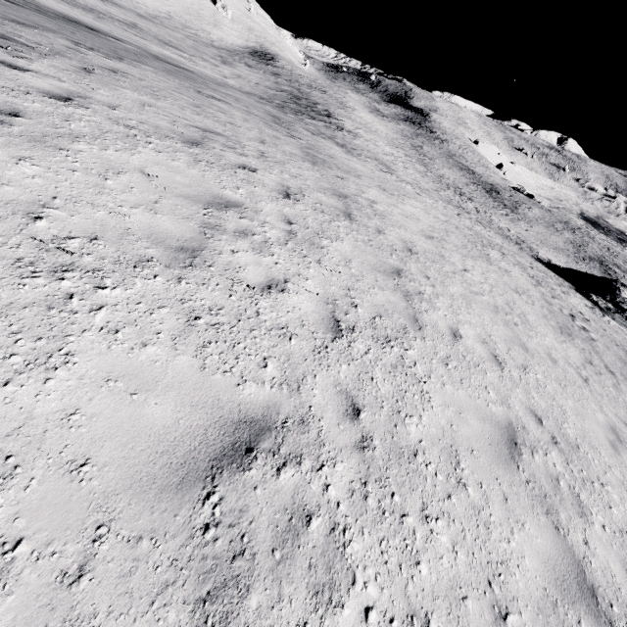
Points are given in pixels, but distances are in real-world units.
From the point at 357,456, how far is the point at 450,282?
24.0ft

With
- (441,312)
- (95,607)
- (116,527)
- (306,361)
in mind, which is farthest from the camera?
(441,312)

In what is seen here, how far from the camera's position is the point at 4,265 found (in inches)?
106

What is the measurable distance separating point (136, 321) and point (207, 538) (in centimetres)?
192

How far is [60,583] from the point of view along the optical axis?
165cm

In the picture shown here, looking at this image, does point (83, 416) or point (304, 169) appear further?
point (304, 169)

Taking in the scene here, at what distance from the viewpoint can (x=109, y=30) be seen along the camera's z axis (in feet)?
78.2

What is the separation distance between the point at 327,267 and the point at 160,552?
4.69 m

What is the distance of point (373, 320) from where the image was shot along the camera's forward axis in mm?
5262

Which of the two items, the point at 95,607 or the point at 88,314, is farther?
the point at 88,314

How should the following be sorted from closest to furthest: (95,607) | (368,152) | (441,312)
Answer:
(95,607), (441,312), (368,152)

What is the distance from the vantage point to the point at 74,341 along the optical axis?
255cm

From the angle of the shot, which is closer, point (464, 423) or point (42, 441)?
point (42, 441)

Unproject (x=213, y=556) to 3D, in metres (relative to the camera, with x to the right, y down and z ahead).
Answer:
(-0.65, 1.58, 2.03)

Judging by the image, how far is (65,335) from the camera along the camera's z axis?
100 inches

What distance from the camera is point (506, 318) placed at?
9.24 meters

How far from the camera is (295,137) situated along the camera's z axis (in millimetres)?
14422

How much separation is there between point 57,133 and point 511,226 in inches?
2007

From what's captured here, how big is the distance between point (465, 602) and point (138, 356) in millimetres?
3475

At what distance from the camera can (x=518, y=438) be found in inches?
191

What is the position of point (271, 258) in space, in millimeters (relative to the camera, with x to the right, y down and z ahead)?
(-664, -883, 5000)

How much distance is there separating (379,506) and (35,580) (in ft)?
7.95

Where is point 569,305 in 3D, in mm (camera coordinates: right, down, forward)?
(14160, -460, 17328)
